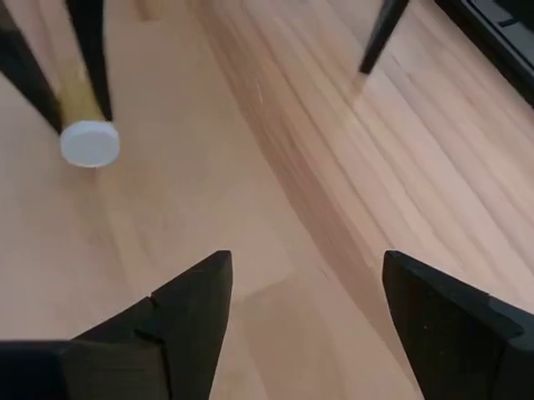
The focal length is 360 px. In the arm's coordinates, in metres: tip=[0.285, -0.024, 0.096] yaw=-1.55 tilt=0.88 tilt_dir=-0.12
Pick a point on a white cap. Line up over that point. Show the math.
White cap: pixel (88, 138)
Going straight down, the gripper lands at: (262, 327)
Gap right in the picture ≈ -0.097 m
Gap up in the picture ≈ 0.077 m
Picture right, in the arm's axes = (cos(yaw), sin(yaw)) = (cos(-1.55), sin(-1.55)) = (0.021, -1.000)
Picture up, in the arm's axes = (-sin(yaw), cos(yaw)) = (1.000, 0.021)
Move = gap right * picture right + gap up * picture up = -0.097 * (0.021, -1.000) + 0.077 * (1.000, 0.021) = (0.075, 0.099) m
Goal = tip + move = (0.285, -0.024) + (0.075, 0.099) = (0.360, 0.075) m
Length of the move = sqrt(0.075^2 + 0.099^2) = 0.124 m
Lined up before the move (within 0.02 m)? 0.124 >= 0.02, so no
